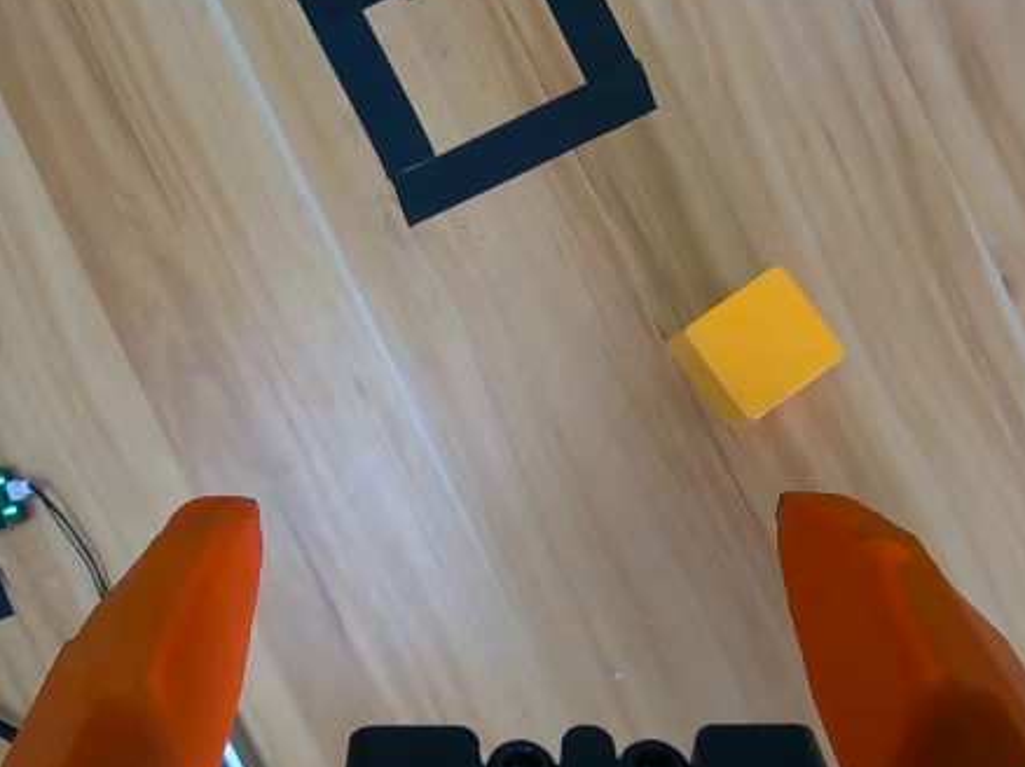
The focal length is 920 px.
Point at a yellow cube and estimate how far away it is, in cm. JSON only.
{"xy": [761, 344], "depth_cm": 29.7}
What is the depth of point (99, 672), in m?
0.100
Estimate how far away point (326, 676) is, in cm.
35.2
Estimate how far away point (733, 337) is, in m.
0.298
